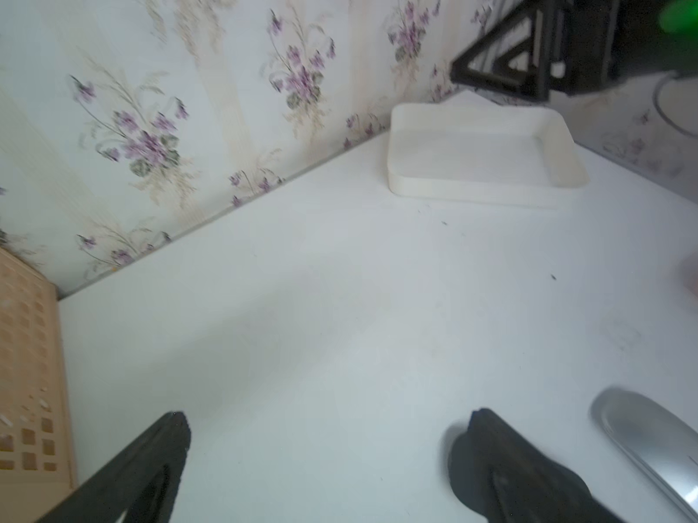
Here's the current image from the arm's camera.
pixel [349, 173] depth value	19.3 in
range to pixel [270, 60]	14.9 in
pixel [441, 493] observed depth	10.3 in
